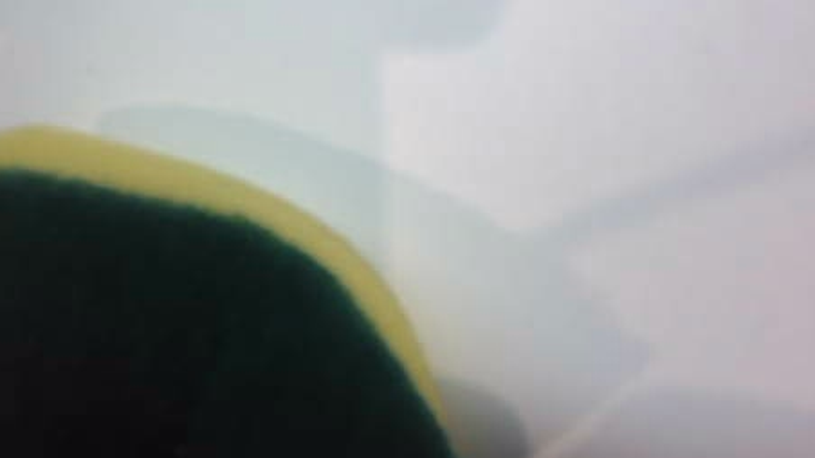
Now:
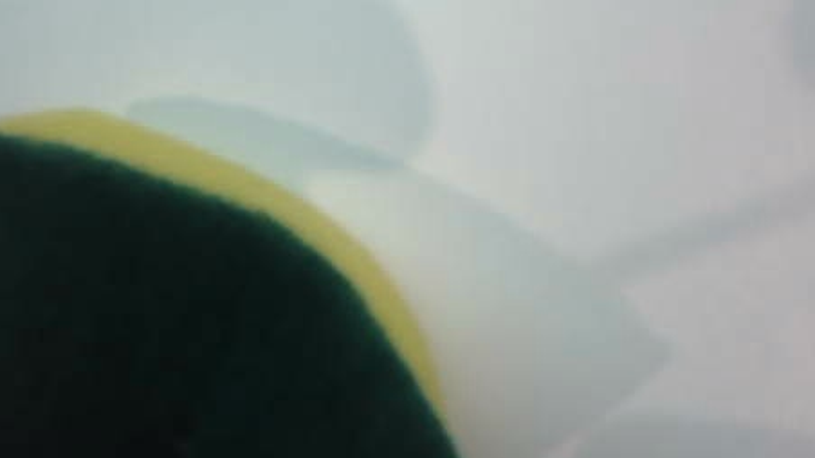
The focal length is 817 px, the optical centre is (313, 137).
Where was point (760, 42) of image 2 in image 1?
out of view
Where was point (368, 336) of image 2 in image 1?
on the gripper
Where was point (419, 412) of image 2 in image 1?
on the gripper
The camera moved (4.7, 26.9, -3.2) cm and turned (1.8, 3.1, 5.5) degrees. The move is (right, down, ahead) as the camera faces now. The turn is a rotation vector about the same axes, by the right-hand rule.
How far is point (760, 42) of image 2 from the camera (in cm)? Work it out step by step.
In image 1: out of view, so can't triangulate
Depth: about 9.8 cm
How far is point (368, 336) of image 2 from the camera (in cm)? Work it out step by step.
In image 1: it moves with the camera, so can't triangulate
Depth: about 8.1 cm
